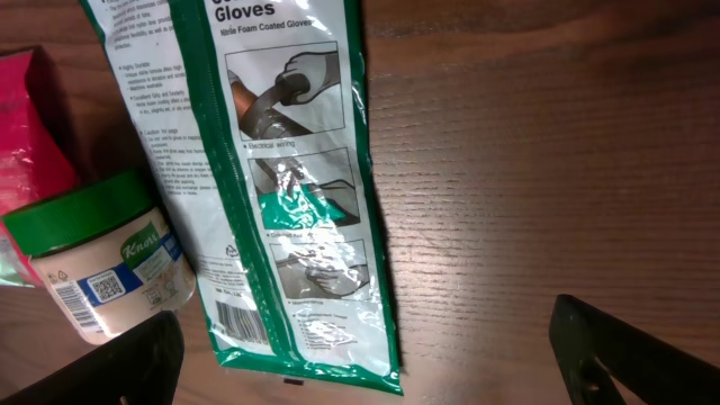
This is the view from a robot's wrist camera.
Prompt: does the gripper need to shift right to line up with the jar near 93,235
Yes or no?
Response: No

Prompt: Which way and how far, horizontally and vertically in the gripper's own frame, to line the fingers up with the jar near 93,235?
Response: Left by 13.3 cm / down by 2.1 cm

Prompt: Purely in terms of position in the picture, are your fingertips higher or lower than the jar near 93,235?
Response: Lower

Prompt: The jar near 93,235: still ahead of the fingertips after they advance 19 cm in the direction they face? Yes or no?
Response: No

